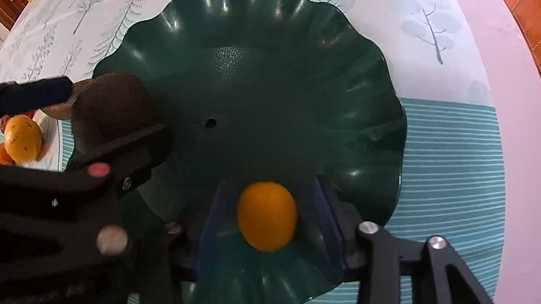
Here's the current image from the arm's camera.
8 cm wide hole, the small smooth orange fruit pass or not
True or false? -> true
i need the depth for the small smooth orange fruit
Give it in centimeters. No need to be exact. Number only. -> 11
